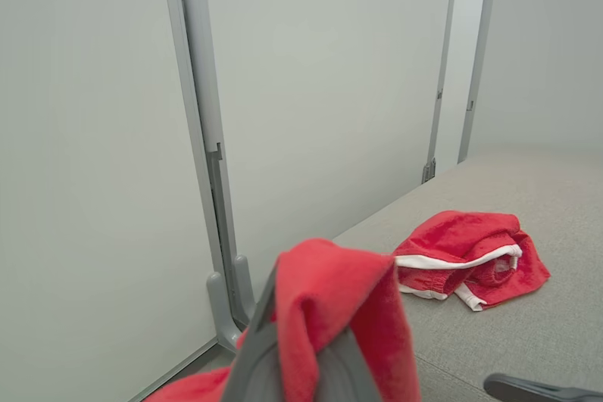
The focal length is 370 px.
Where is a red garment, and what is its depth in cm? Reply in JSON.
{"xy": [468, 257], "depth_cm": 48.3}
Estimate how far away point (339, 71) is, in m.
0.918
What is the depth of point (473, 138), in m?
1.428
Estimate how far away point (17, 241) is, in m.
0.482
